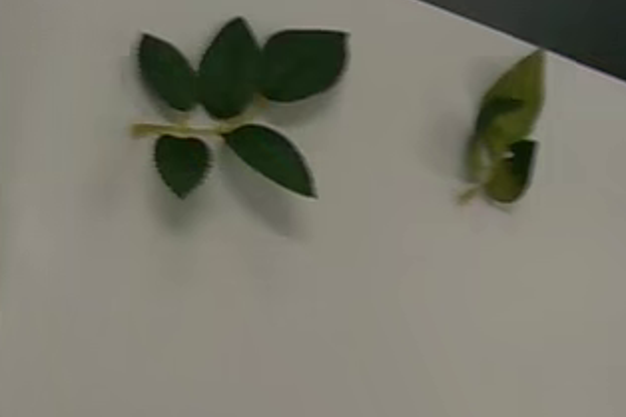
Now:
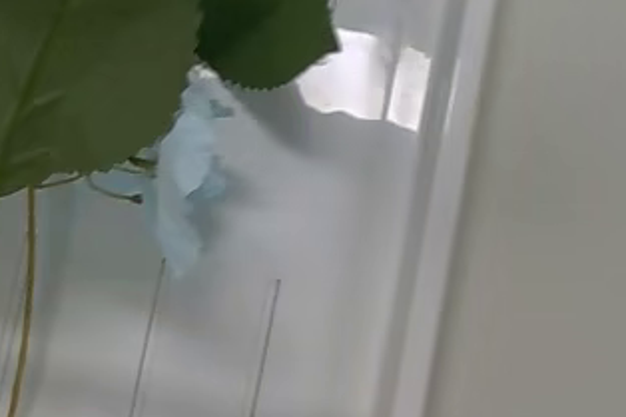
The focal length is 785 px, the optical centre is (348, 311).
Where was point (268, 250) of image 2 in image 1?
out of view
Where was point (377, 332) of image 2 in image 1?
out of view
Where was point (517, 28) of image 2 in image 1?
out of view
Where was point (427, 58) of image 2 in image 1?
out of view
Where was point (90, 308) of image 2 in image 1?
out of view
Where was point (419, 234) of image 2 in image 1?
out of view
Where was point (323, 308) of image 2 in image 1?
out of view
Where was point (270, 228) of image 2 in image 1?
out of view
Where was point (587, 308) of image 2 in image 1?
out of view
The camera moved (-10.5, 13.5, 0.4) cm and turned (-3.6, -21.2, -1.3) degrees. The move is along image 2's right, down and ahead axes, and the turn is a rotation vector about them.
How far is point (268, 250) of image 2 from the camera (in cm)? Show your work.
In image 1: out of view, so can't triangulate
Depth ≈ 34.8 cm
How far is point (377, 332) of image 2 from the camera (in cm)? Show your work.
In image 1: out of view, so can't triangulate
Depth ≈ 35.0 cm
